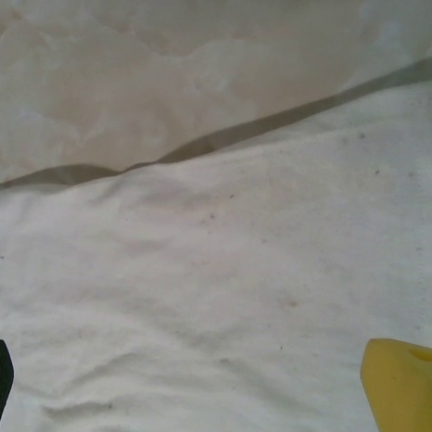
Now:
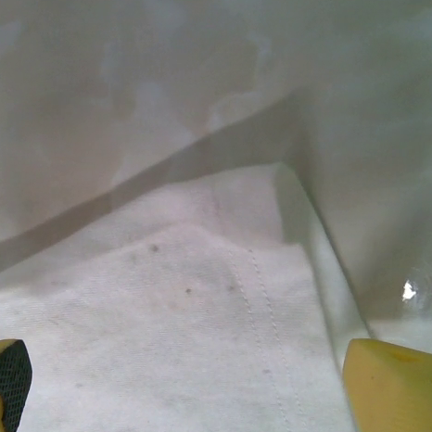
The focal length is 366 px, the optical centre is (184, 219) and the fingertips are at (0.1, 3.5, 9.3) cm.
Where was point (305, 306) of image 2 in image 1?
out of view
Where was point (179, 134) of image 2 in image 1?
[402, 58]
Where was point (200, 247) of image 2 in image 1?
[397, 139]
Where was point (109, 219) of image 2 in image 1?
[337, 109]
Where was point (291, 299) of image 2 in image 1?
out of view
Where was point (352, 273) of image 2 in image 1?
out of view
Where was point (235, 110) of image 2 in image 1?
out of view
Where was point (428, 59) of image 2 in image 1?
out of view
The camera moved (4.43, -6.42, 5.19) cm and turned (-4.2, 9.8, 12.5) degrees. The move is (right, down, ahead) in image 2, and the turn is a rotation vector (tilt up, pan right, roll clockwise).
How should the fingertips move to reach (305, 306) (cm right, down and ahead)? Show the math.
In image 1: out of view, so can't triangulate
Depth ≈ 9.9 cm
Right of the camera = (x − centre x) × depth / focal length = (305 − 184) × 9.9 / 366 = 3.3 cm
Down from the camera = (y − centre y) × depth / focal length = (306 − 219) × 9.9 / 366 = 2.4 cm
From the fingertips = (right, down, depth) − fingertips = (3.3, 2.4, 9.9) − (0.1, 3.5, 9.3) = (3.2, -1.1, 0.6) cm
Would closing now pinch that exact spot? maybe
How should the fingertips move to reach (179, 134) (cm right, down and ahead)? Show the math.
In image 1: (402, 58)
Lens distortion: small
With the camera's turn undone = (402, 58) rotated by (4.2, -9.8, -12.5) degrees = (291, 3)
Disparity in y = 3 − 134 = -131 px
Pixels from centre = 3 − 219 = -216 px
Depth = (focal length × move down − pixels from centre × move ahead) / disparity = (366 × (-6.42) − (-216) × 5.19) / (-131) = (-2349.72 − (-1121.04)) / (-131) = -1228.68 / (-131) = 9.4 cm
Right of the camera = (x − centre x) × depth / focal length = (179 − 184) × 9.4 / 366 = -0.1 cm
Down from the camera = (y − centre y) × depth / focal length = (134 − 219) × 9.4 / 366 = -2.2 cm
From the fingertips = (right, down, depth) − fingertips = (-0.1, -2.2, 9.4) − (0.1, 3.5, 9.3) = (-0.2, -5.7, 0.1) cm
Would closing now pinch that exact spot? no
